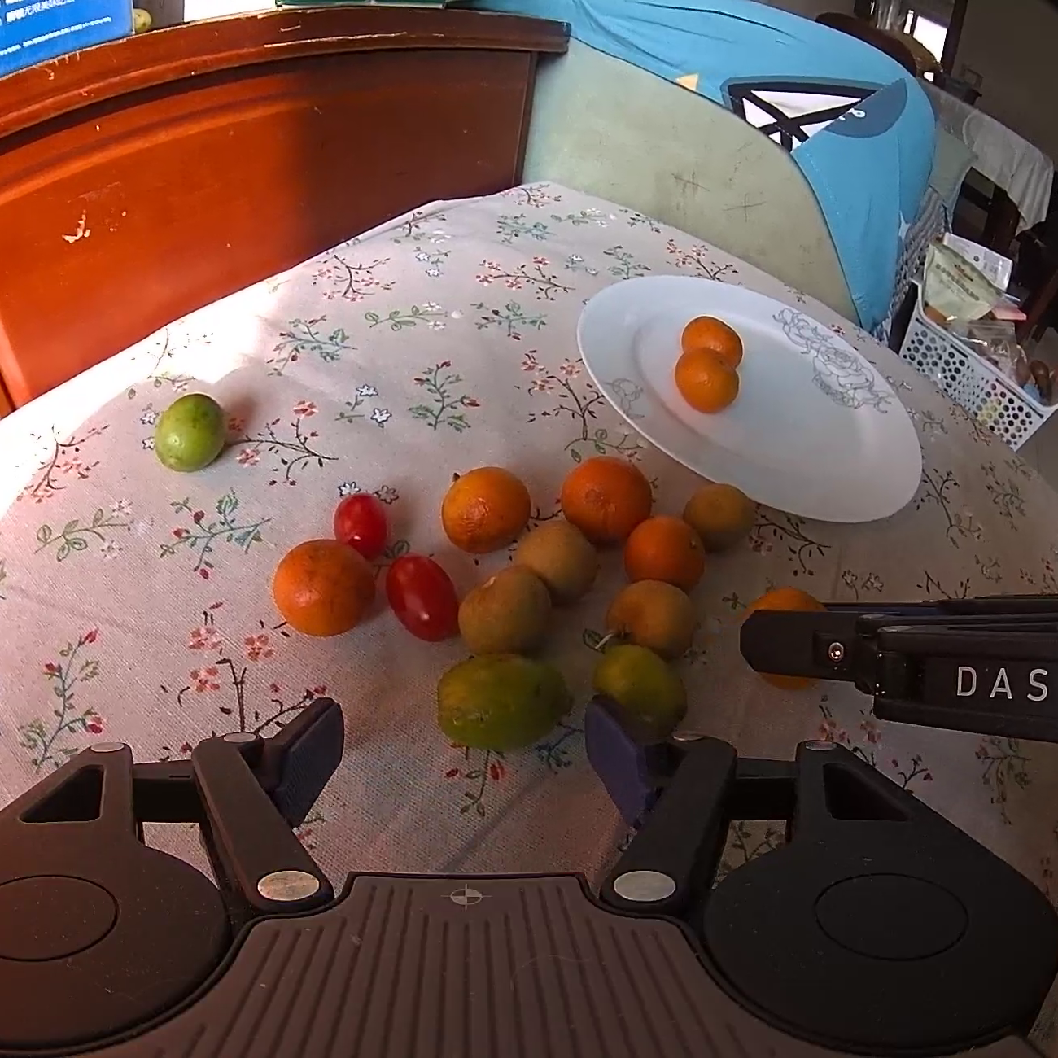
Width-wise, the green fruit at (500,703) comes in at 1.1 inches.
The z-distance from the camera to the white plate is 10.9 inches.
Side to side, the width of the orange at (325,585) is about 1.2 inches.
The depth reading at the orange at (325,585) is 6.9 inches.
